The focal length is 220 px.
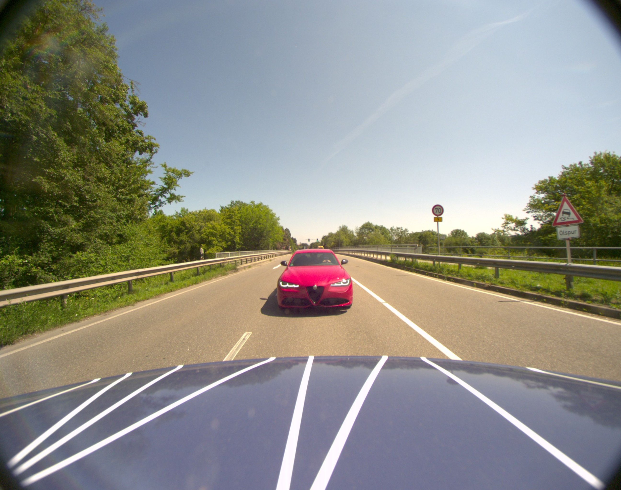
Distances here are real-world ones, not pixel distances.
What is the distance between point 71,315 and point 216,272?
7.61m

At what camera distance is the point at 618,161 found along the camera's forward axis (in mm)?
17810

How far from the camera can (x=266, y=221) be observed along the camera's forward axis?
2173 inches

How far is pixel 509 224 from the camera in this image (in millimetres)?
22551

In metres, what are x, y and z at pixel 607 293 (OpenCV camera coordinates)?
(7.30, 1.14, 5.38)

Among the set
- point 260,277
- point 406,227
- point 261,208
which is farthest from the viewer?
point 406,227

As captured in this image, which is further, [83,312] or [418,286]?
[418,286]

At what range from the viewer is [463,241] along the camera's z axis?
7143cm

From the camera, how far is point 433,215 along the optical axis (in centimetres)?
1067

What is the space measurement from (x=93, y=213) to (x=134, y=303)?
4976mm

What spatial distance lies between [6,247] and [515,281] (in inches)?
629

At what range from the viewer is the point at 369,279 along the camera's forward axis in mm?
10488

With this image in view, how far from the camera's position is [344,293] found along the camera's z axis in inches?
198

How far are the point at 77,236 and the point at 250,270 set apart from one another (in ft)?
31.6

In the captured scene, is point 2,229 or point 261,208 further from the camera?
point 261,208

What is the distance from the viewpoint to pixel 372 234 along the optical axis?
6098 cm

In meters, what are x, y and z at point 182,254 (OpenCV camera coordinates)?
(-31.10, 1.68, 52.62)

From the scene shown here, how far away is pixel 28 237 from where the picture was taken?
6807 mm

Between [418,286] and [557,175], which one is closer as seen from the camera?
[418,286]

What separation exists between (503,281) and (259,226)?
51267mm

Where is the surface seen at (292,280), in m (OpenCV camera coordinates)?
(-0.47, 0.80, 5.25)

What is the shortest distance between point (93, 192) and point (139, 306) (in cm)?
487

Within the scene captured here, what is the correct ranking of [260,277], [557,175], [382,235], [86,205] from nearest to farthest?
[86,205]
[260,277]
[557,175]
[382,235]
